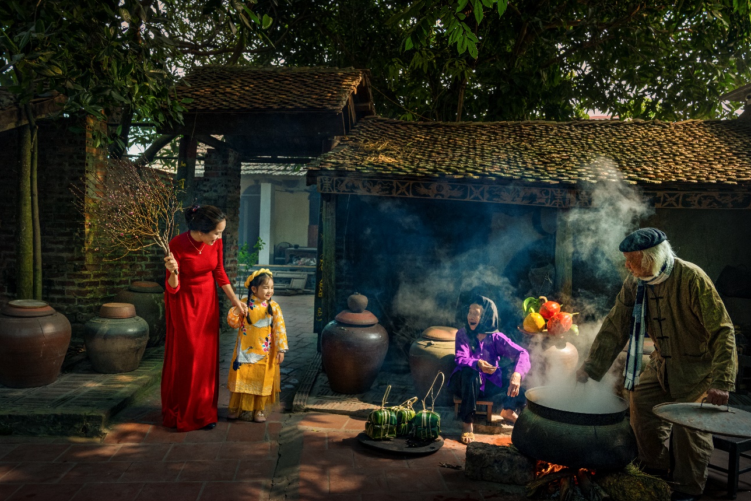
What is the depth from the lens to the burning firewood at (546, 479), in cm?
420.7
